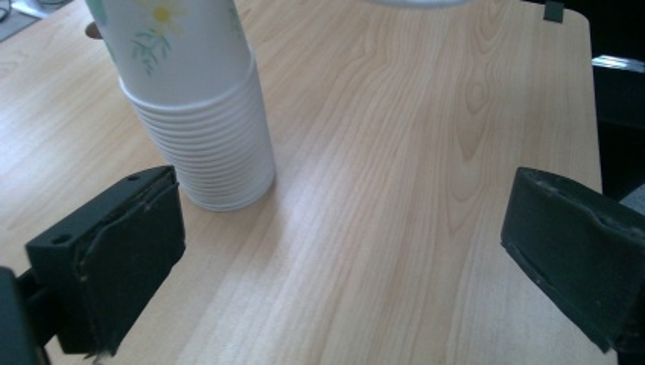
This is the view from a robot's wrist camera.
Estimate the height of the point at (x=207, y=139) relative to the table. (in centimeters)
Approx. 7 cm.
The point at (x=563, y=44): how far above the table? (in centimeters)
Approx. 0 cm.
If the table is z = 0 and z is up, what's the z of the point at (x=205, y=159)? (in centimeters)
Approx. 6 cm.
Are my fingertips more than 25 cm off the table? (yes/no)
No.
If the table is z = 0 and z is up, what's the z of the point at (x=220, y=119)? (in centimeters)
Approx. 9 cm.
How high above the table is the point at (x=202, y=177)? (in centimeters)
Approx. 4 cm.
